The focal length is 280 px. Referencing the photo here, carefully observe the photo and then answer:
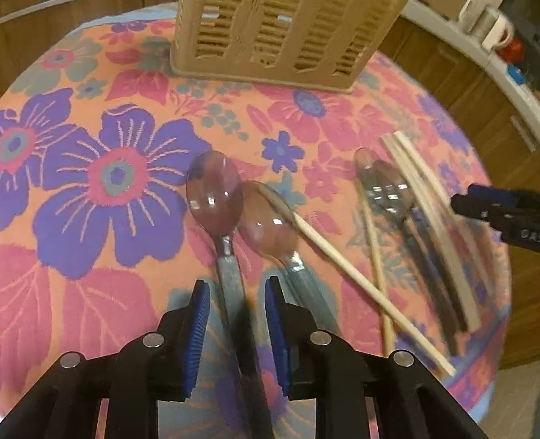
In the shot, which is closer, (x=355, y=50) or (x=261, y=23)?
(x=261, y=23)

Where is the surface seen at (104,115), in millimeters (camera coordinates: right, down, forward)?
(-116, -75, 160)

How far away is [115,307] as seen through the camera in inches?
4.55

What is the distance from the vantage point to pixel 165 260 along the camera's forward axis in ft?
0.442

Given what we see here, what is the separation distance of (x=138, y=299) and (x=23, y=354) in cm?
7.5

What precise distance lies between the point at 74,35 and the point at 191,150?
221 mm

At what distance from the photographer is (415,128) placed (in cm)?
28.5

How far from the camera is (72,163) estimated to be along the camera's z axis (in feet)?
0.452

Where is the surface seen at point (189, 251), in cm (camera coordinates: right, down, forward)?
(-4.3, 1.7, 14.1)

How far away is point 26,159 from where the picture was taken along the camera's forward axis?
0.126 meters

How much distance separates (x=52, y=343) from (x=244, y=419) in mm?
105

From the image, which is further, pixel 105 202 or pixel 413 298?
pixel 413 298

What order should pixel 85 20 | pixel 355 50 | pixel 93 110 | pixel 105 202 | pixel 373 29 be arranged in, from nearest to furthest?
pixel 105 202 < pixel 93 110 < pixel 373 29 < pixel 355 50 < pixel 85 20

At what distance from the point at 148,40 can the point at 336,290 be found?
0.910 ft

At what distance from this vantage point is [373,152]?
0.231m

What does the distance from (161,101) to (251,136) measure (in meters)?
0.074

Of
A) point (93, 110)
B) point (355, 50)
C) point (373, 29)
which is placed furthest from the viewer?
point (355, 50)

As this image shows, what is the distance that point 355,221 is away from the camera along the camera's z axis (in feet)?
0.616

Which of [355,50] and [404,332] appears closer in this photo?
[404,332]

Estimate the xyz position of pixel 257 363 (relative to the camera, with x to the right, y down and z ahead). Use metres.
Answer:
(-0.004, 0.071, 0.122)

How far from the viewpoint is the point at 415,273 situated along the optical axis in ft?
0.614

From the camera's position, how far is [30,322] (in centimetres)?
9.3

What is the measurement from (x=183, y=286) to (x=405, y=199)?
189 millimetres
